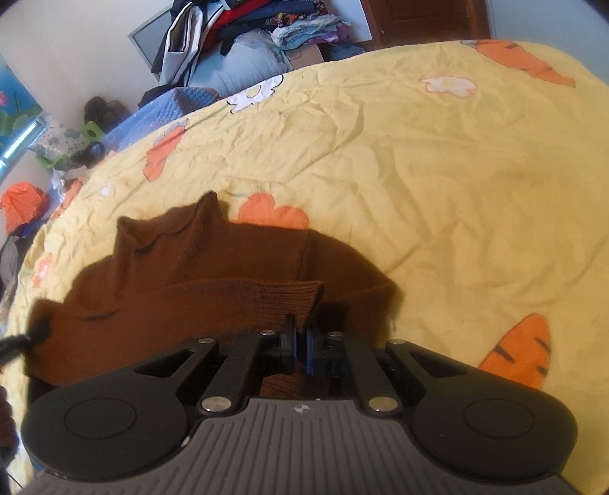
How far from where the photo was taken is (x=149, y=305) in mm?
224

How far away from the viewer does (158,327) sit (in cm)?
19.1

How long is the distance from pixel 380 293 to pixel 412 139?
0.476 ft

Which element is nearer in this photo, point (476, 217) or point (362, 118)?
point (476, 217)

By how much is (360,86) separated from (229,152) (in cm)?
18.0

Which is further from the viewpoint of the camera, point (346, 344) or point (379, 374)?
point (346, 344)

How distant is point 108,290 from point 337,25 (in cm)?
192.9

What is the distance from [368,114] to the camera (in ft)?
0.844

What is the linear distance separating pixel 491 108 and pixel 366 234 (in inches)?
7.56

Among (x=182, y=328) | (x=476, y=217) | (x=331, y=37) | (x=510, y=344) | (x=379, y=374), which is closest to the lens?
(x=379, y=374)

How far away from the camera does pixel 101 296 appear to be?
0.265 m

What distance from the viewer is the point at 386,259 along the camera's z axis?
0.169m

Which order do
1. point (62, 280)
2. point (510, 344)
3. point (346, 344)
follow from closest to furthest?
1. point (346, 344)
2. point (510, 344)
3. point (62, 280)

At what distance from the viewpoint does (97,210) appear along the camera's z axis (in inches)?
16.50

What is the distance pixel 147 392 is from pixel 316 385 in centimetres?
8.8

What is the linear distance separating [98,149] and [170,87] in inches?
40.15

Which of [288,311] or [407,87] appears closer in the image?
[288,311]

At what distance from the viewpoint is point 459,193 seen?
17.1cm

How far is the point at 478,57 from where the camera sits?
0.842 ft

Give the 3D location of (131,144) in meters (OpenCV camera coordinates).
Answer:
(-0.489, -0.316, 0.662)

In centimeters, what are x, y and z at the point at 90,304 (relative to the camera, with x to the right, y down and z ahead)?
(-25.6, 6.1, 26.9)

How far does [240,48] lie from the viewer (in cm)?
132.3

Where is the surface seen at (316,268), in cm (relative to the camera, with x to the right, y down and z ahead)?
(0.9, 0.9, 17.8)
